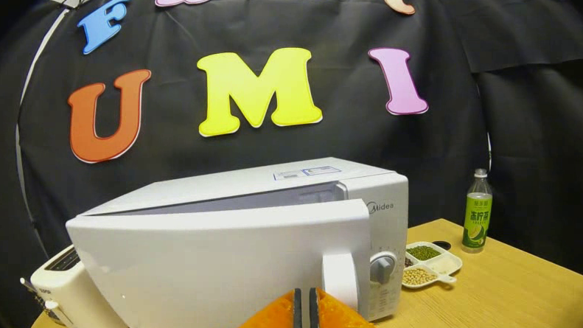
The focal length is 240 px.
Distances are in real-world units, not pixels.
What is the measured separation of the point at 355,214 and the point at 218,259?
100 millimetres

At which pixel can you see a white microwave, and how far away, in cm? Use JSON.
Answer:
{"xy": [256, 192], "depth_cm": 22.3}

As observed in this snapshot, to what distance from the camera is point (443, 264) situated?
0.339m

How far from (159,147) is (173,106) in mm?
132

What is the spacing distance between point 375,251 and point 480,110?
0.858m

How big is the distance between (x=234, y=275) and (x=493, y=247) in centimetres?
54.5

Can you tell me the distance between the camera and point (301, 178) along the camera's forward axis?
0.867 feet

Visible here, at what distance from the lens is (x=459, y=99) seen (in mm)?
680

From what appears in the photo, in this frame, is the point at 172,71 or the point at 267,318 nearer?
the point at 267,318

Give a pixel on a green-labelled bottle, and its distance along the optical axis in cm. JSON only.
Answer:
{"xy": [477, 220], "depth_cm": 34.8}

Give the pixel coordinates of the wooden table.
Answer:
[521,305]

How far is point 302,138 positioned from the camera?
642 millimetres

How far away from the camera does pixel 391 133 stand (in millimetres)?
666

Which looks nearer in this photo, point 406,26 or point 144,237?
point 144,237

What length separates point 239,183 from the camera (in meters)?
0.272

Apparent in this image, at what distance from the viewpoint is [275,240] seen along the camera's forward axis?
143 mm

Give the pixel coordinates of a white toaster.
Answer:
[75,298]

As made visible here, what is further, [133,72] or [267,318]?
[133,72]

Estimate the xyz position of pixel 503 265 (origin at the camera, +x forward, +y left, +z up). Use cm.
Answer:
(27.5, -41.4, -21.1)

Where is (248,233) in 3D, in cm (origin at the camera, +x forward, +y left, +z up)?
(14.2, 2.8, -4.9)

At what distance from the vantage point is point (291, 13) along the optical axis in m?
0.640
